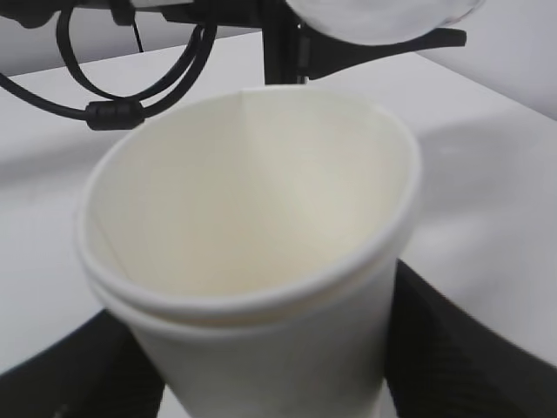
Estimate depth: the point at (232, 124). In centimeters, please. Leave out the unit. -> 11.2
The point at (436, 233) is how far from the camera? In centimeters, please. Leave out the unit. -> 26.7
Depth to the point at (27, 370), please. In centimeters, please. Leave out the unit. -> 6.7
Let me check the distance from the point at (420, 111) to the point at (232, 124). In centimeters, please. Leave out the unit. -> 32.6
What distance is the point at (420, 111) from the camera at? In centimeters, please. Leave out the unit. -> 39.9
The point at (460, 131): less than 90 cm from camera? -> yep
